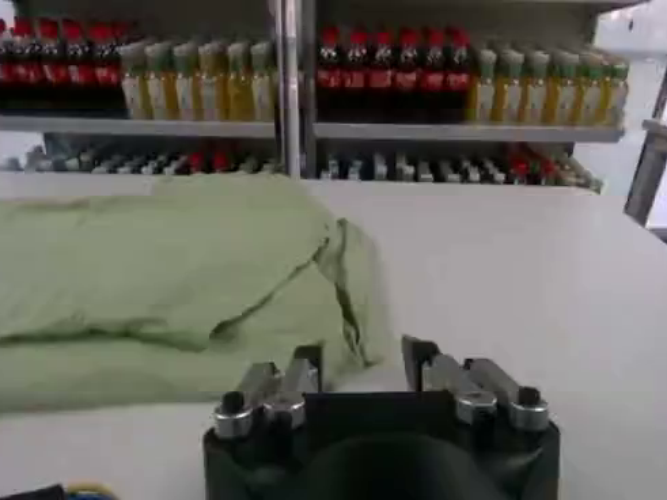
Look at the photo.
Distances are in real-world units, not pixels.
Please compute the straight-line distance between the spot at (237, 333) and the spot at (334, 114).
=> 107.5 centimetres
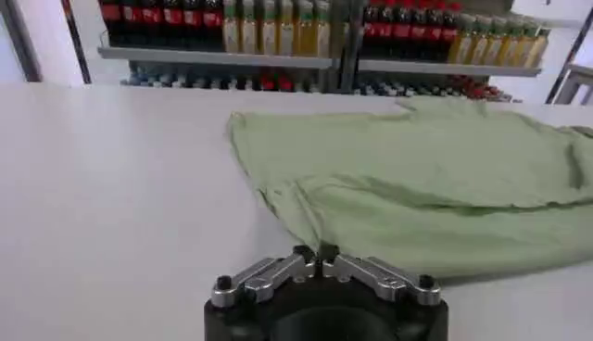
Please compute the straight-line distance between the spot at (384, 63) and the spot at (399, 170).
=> 103.7 centimetres
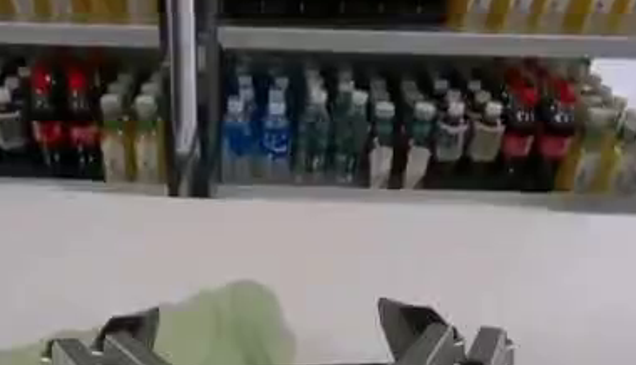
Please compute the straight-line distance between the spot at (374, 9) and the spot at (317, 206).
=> 76.9 centimetres
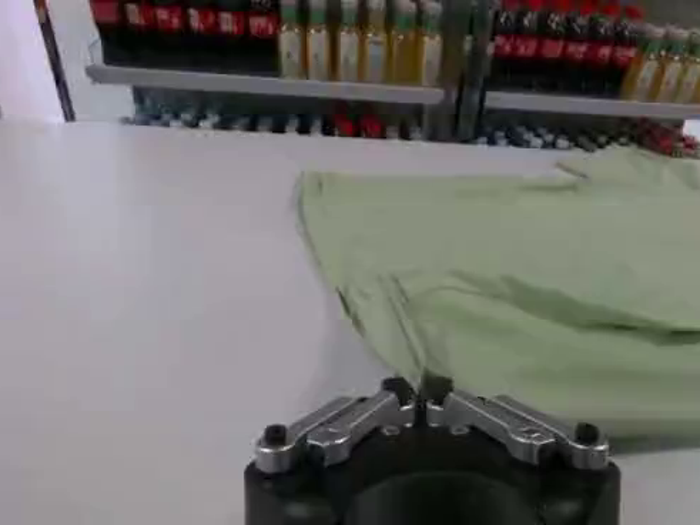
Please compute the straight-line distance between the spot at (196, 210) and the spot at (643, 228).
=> 41.5 centimetres
